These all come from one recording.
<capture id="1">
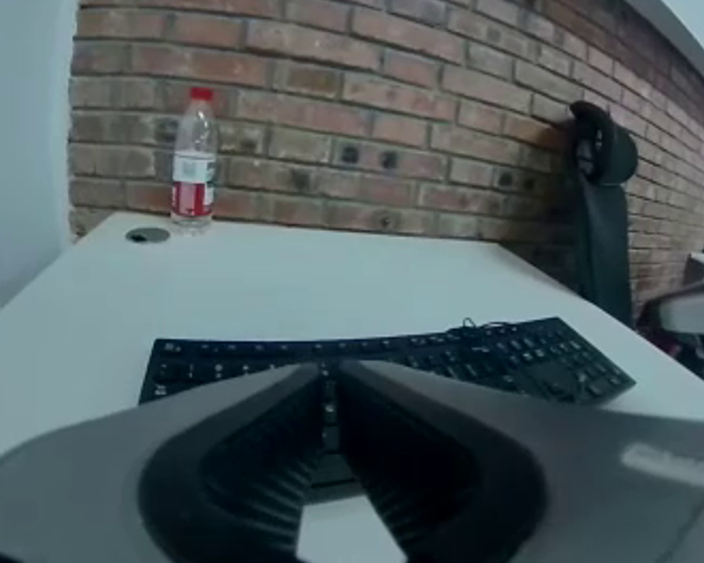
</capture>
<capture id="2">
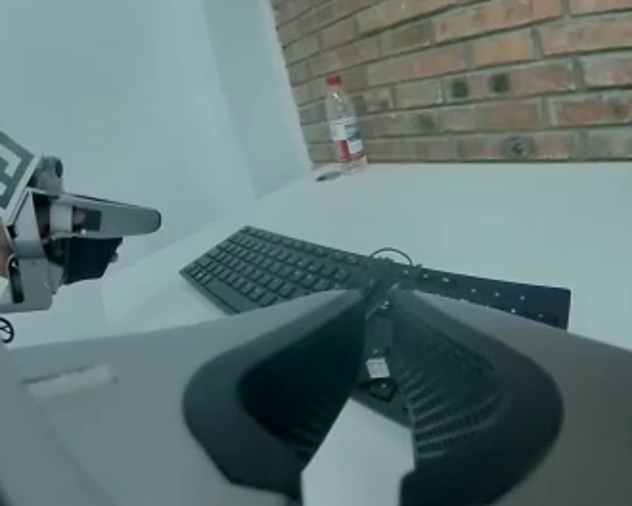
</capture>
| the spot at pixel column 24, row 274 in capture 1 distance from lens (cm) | 36.4 |
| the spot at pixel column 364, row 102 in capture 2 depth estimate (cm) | 58.9 |
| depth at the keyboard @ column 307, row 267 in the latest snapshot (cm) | 31.6 |
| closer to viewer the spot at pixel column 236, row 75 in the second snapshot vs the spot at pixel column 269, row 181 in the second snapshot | spot at pixel column 236, row 75 in the second snapshot |
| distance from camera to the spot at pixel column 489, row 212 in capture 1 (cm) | 68.5 |
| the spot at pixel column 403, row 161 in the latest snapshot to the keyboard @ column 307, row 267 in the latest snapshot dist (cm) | 40.9 |
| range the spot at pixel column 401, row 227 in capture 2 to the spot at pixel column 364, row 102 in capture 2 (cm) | 36.5 |
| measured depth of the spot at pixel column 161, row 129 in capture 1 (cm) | 43.3 |
